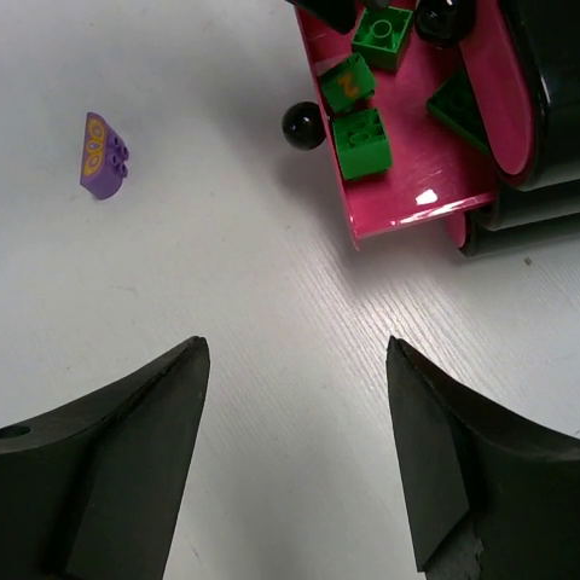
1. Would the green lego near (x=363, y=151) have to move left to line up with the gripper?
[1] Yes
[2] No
1
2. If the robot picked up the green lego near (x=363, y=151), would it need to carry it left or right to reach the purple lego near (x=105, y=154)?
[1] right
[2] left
2
